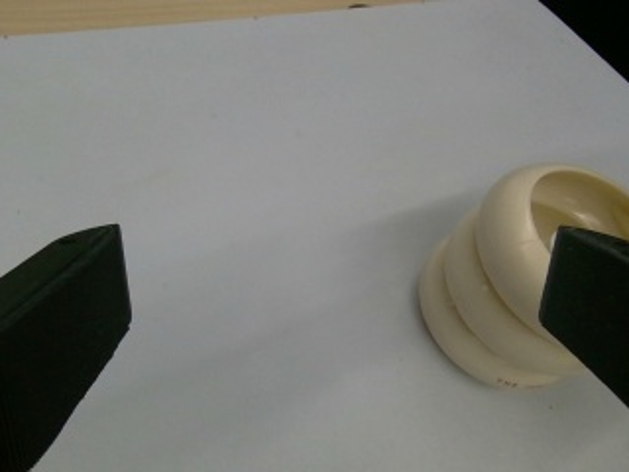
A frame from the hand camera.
Prompt: How far are pixel (295,172) and pixel (445,91) from each other? Give it in cm. No need to be exact.
Response: Around 18 cm.

Prompt: I need the actual distance from pixel (323,93) to the point at pixel (500,295), not the on-screen one. Give it in cm. No need to be exact.
Response: Around 22 cm.

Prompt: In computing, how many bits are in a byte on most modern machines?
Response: Eight

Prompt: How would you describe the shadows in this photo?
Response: Soft and faint

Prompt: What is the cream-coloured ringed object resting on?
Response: A plain whitish-grey surface

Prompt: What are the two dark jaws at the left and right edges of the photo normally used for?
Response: They are normally used to grip and pick up objects.

